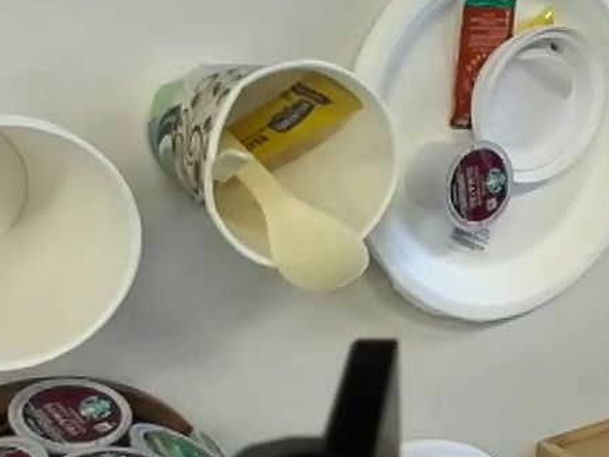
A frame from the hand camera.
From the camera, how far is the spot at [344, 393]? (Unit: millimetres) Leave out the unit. 138
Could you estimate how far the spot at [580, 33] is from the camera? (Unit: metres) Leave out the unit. 0.619
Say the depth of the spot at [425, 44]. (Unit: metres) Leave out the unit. 0.576
